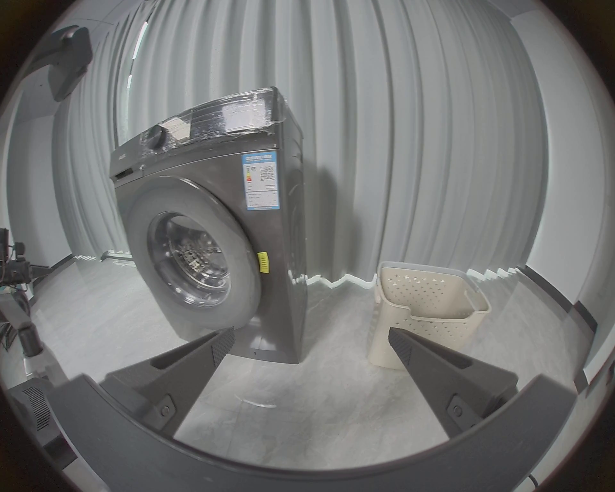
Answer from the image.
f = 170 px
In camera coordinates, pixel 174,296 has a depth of 479 mm.
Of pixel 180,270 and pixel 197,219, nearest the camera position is pixel 197,219.
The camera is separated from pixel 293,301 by 430 mm.
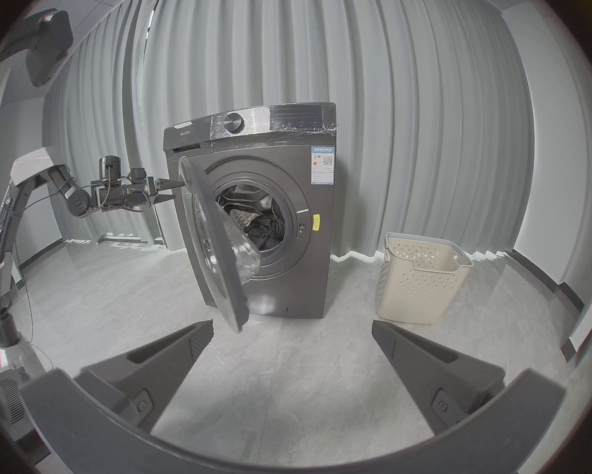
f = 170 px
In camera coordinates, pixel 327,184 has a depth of 493 mm.
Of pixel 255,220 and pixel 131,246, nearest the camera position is pixel 255,220.
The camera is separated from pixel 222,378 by 480 mm.
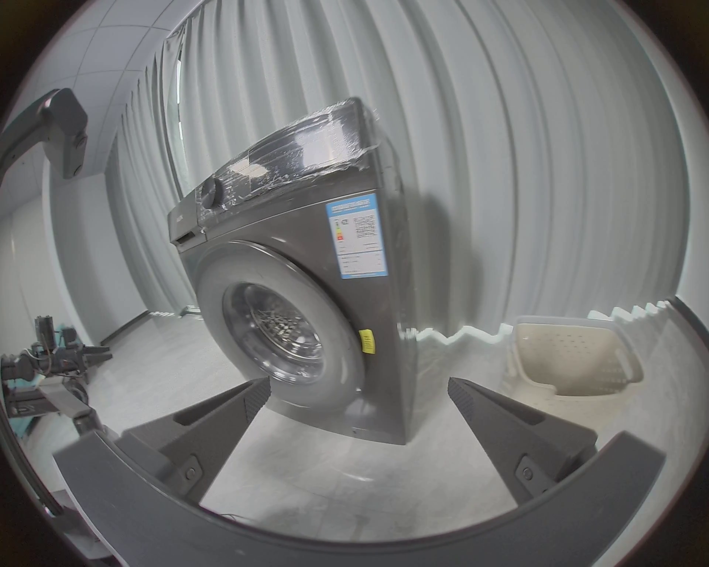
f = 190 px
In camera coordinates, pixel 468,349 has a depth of 819 mm.
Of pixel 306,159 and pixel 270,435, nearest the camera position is pixel 306,159.
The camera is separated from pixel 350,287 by 291 mm.
